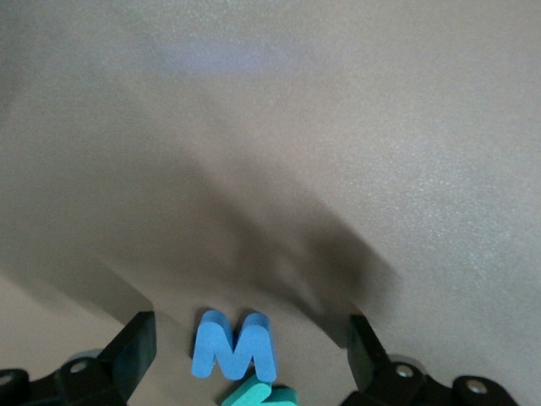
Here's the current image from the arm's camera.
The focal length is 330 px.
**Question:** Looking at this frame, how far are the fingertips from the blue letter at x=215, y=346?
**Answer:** The blue letter at x=215, y=346 is located 2.6 cm from the end effector's fingertips.

